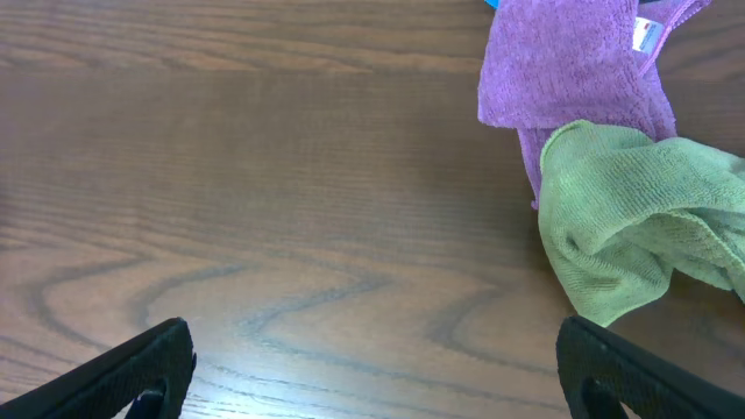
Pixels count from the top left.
[request] To aim at the white tag at (647,29), where should the TCP go, across and up or down?
[reply] Move 200 mm right and 76 mm up.
[request] How far away along the pointing direction is the white tag at (647,29) from the gripper fingertips?
[reply] Approx. 229 mm.
[request] Forward distance along the gripper's axis, fingertips to the green cloth at (643,210)?
[reply] 101 mm more.
[request] Determine if the green cloth at (643,210) is positioned left of the end effector. Return a boolean.
[reply] false
